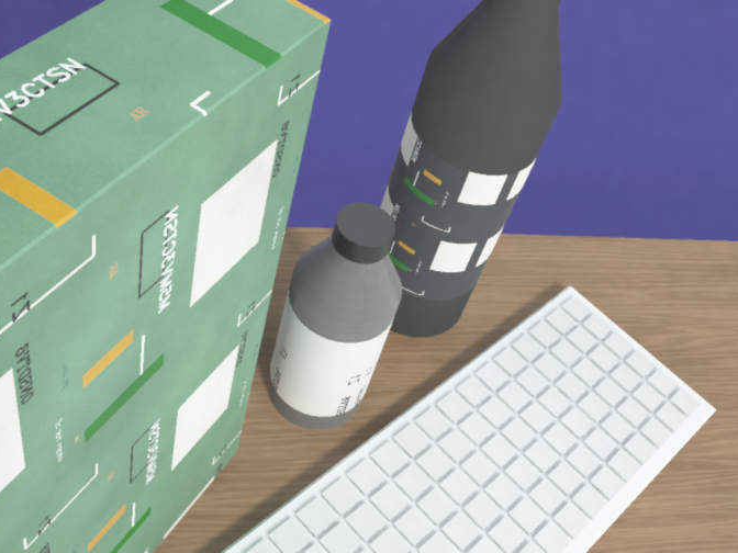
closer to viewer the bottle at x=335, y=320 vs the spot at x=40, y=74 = the spot at x=40, y=74
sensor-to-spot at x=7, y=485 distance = 28 centimetres
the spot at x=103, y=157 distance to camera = 24 centimetres
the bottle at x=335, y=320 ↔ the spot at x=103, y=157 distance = 24 centimetres
